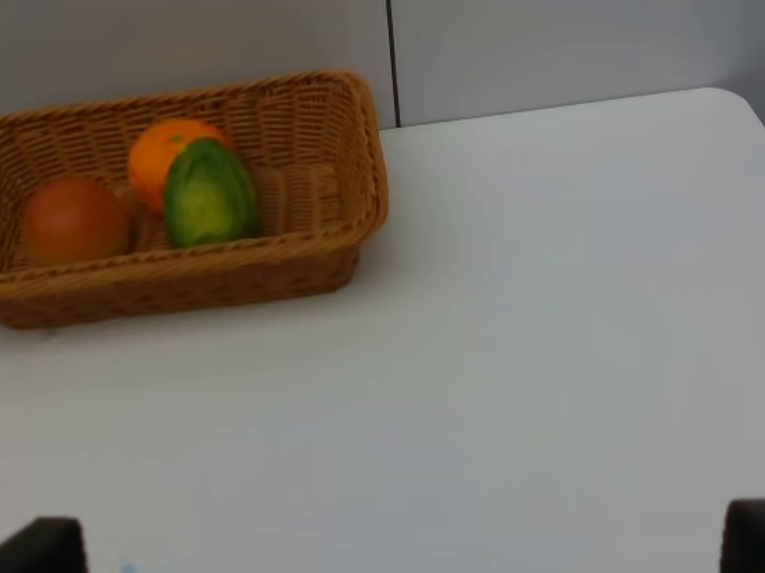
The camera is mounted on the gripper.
### Where in the image do you see a tan basket, and how far from the camera (in centimetres)?
(349,237), 49.8 centimetres

